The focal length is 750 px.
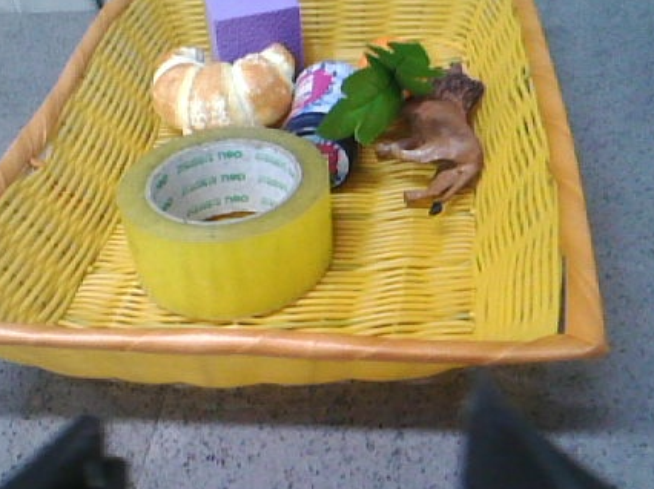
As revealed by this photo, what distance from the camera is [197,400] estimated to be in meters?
0.352

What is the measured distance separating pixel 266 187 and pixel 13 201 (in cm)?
13.9

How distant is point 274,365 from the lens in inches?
12.51

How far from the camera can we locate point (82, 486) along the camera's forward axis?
0.315 ft

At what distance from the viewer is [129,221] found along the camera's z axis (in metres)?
0.368

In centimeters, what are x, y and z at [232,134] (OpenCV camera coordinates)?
(-5.4, -6.3, 43.2)

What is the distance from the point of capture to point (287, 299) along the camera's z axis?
38.4 centimetres

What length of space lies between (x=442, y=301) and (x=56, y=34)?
49.7 cm

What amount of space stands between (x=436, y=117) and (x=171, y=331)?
237 mm

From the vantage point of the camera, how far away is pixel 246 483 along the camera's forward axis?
31.7cm

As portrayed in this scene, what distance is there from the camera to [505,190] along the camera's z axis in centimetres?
40.8

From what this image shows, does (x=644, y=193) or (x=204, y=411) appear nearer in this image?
(x=204, y=411)

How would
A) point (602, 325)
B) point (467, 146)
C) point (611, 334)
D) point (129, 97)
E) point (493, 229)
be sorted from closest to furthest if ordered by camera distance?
point (602, 325) < point (611, 334) < point (493, 229) < point (467, 146) < point (129, 97)

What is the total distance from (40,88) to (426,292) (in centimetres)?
39.5

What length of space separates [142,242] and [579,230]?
20.0 centimetres

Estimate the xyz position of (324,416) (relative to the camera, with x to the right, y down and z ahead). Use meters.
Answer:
(-0.001, 0.078, 0.343)

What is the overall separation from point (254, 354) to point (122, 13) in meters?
0.345

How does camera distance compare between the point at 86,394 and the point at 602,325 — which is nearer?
the point at 602,325

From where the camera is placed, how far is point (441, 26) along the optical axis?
0.586m

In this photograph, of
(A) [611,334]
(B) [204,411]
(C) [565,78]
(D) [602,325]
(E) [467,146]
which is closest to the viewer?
(D) [602,325]

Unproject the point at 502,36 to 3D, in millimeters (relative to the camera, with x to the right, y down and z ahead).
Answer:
(113, -135, 503)

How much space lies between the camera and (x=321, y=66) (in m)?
0.486

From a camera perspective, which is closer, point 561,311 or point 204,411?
point 561,311
